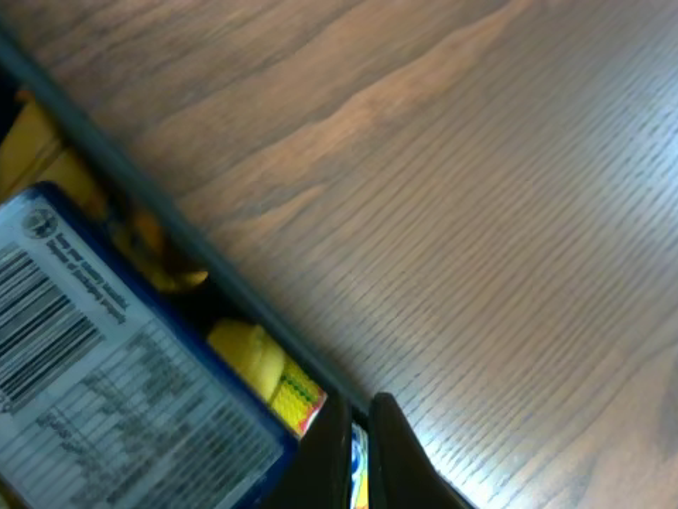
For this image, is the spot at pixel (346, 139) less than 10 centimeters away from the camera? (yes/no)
No.
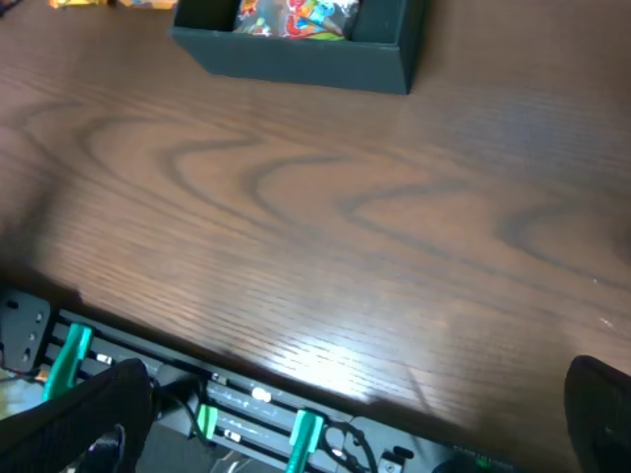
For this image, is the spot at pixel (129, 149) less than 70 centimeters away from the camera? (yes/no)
Yes.
